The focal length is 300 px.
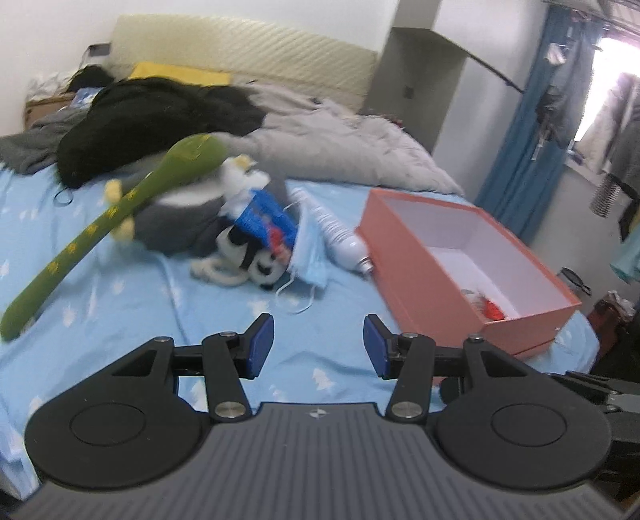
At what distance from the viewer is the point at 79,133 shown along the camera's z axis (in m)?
0.467

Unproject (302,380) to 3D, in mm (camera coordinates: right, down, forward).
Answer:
(-20, 140, 305)

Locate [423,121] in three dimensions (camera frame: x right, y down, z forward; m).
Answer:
(0.774, -0.976, 2.009)

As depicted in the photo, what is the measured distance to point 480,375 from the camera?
7.0 cm

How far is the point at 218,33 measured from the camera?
4.664 feet

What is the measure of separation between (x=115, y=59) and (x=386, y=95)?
1942mm

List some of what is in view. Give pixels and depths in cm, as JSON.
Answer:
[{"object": "long green plush", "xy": [100, 224], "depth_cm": 31.0}, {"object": "blue snack packet", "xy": [264, 218], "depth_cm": 41.6}, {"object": "white bottle", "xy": [338, 234], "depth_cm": 50.6}, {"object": "grey penguin plush", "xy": [180, 218], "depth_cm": 38.7}, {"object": "pink box", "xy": [424, 276], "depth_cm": 37.6}, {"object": "blue face mask", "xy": [310, 252], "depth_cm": 44.2}]

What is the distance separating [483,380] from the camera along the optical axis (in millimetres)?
66

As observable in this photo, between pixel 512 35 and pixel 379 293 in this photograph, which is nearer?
pixel 379 293

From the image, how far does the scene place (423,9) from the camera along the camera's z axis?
135.8 centimetres

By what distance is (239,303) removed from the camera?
38.0 cm

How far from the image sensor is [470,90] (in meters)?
1.697

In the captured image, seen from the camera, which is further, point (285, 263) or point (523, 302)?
point (523, 302)

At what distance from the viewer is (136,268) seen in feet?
1.214

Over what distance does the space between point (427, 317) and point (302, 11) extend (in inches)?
80.77

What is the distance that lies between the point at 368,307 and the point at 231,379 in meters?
0.384

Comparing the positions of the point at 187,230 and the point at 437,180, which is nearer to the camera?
the point at 187,230

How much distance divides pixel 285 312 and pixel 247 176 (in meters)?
0.234
